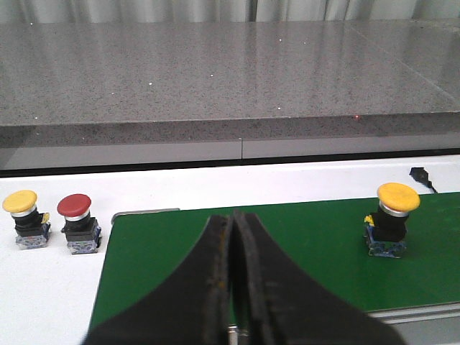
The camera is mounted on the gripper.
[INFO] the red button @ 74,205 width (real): 0.04 m
